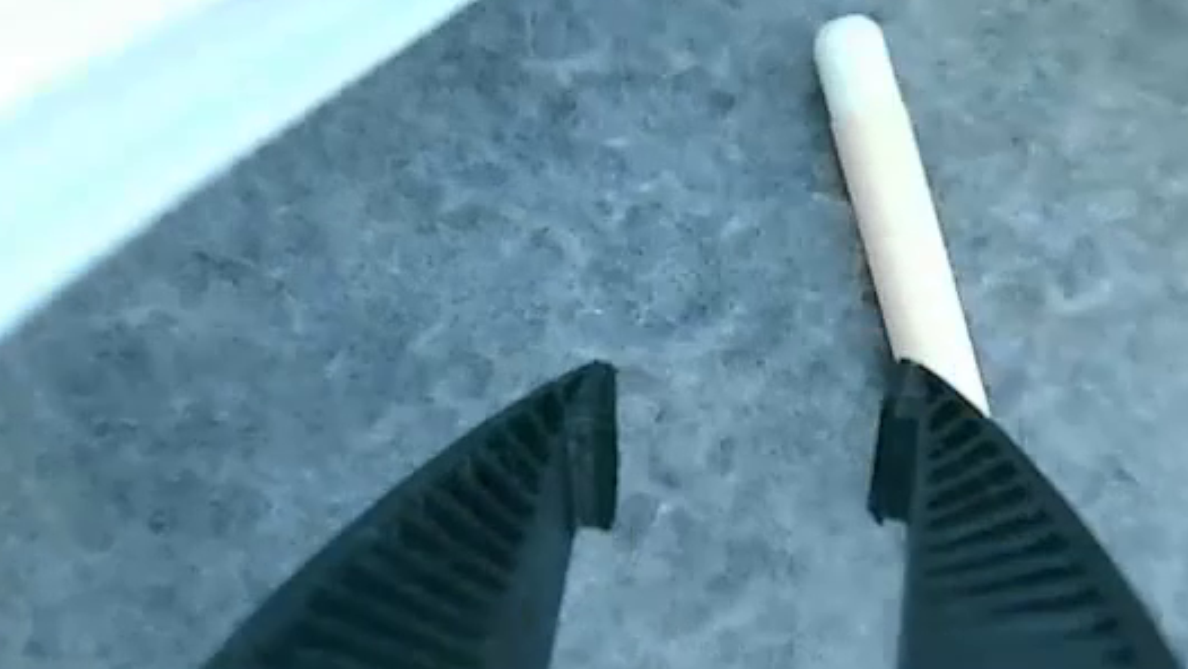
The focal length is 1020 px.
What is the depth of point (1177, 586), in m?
0.168
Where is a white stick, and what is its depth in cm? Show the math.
Location: (893, 204)
Opposite edges: (860, 231), (936, 210)
Apparent size = √((936 - 860)² + (231 - 210)²) = 79 px
True size ≈ 1.2 cm
Depth = focal length · true size / apparent size = 1020 · 1.2 / 79 = 15.5 cm
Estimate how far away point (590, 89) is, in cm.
16.8
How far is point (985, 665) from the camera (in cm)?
8.0
